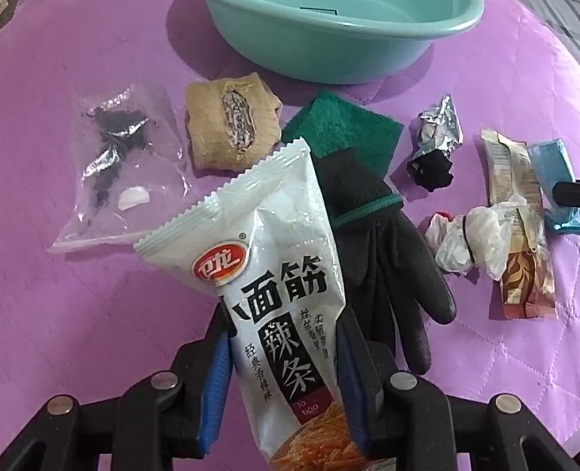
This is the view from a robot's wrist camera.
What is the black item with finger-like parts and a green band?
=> It is a black glove with a green band at its cuff.
Estimate depth: the black glove at (385, 251). Give it in centimetres. A rough figure will do. Reply in plain English.
=> Estimated at 20 cm.
How far does the camera sit from the spot at (229, 119)? Give it in centimetres. A rough figure will do. Reply in plain English.
=> Maybe 21 cm.
in the picture how much farther away the white plastic bag at (476, 237) is than the white snack packet at (270, 279)
Give it in centimetres. A rough figure will do. Reply in plain English.
=> 9 cm farther.
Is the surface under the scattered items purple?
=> Yes, the surface is a light purple.
Is pixel (96, 15) less than 55 cm away from where the picture was taken? Answer yes or no.
=> Yes.
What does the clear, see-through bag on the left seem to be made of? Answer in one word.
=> Plastic
